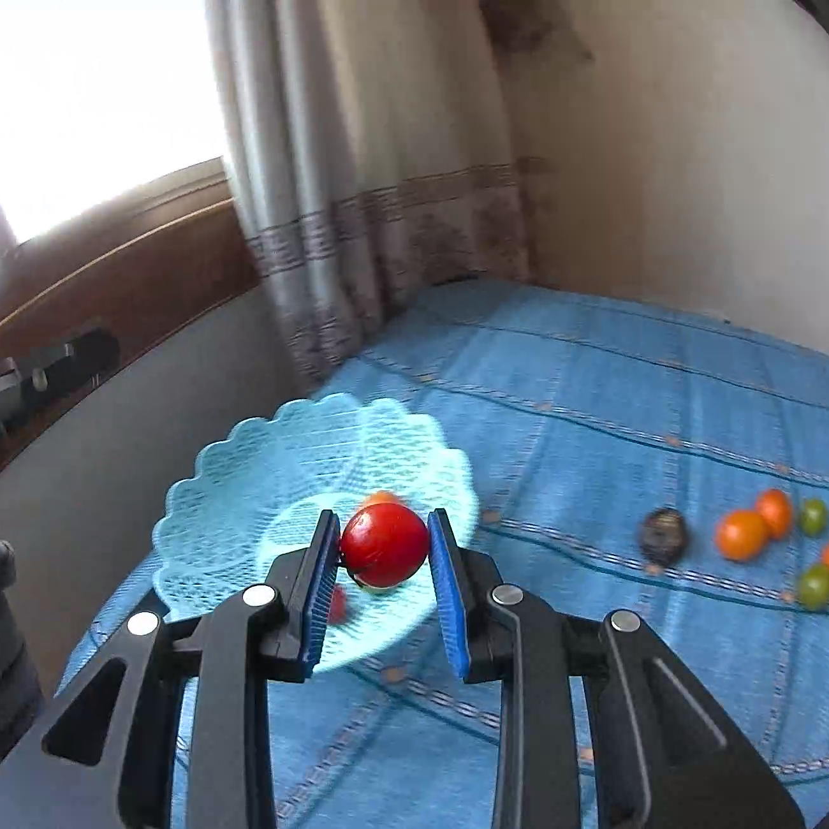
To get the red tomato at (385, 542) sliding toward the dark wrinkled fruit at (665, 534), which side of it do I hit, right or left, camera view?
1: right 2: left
2: left
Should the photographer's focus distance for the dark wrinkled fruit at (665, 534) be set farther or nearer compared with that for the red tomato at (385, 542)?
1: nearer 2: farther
2: farther
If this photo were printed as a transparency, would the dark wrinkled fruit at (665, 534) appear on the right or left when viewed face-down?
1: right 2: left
2: left
